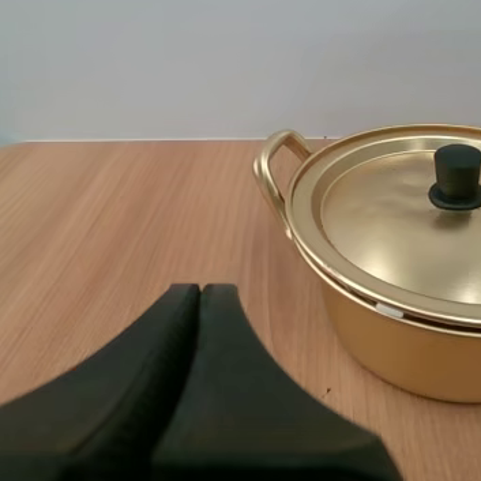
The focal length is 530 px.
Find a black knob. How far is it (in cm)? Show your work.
Location: (458, 191)
Opposite edges: (457, 145), (457, 210)
Apparent span = 210 - 145 = 65 px
Physical span ≈ 3.3 cm
Depth = focal length · physical span / apparent span = 530 · 3.3 / 65 = 26.9 cm
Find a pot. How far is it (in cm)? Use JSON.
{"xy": [466, 250], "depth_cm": 23.2}
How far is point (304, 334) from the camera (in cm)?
29.5
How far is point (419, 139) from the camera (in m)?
0.32
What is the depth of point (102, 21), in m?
0.46
